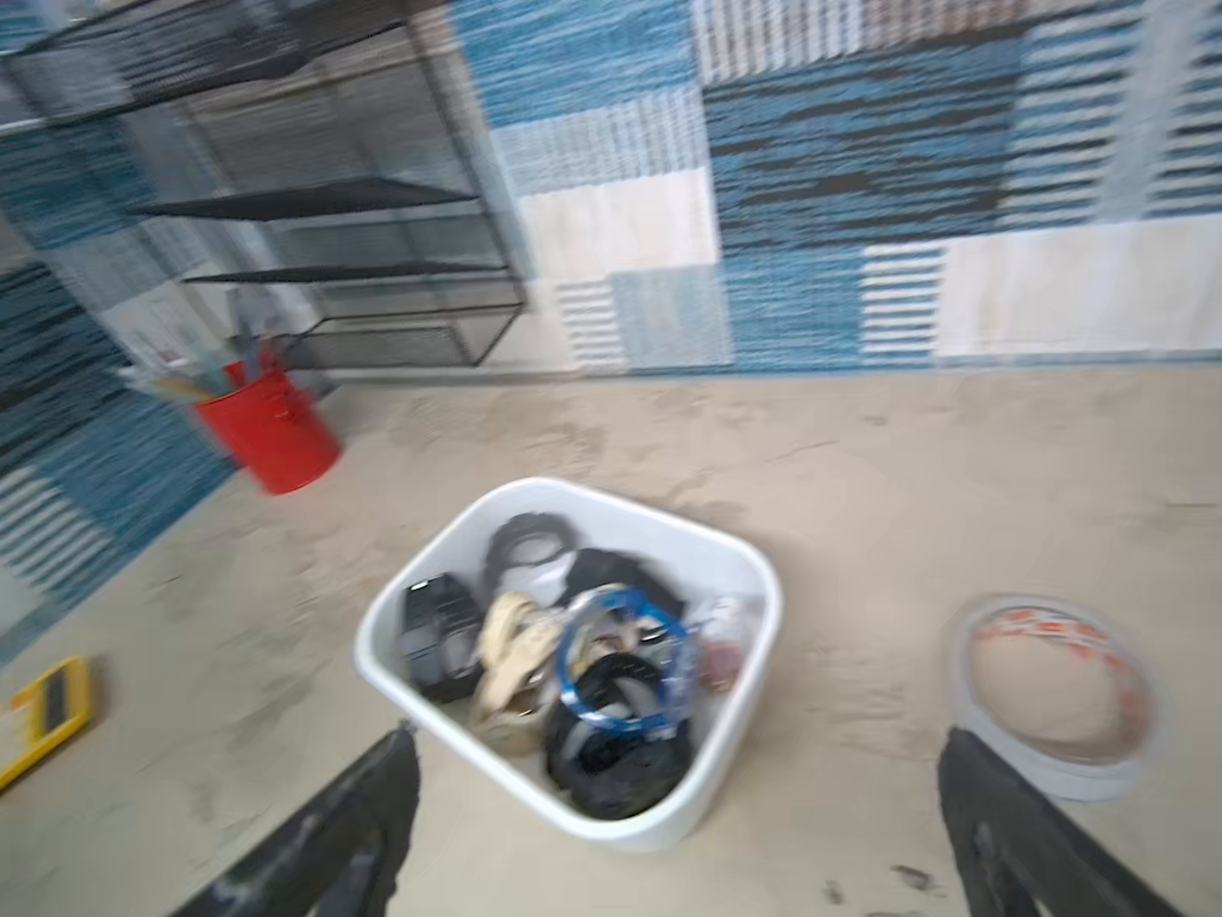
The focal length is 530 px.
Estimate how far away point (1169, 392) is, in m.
0.439
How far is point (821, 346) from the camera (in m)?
0.578
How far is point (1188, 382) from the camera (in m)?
0.444
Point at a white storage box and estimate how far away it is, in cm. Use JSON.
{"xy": [707, 564], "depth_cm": 34.9}
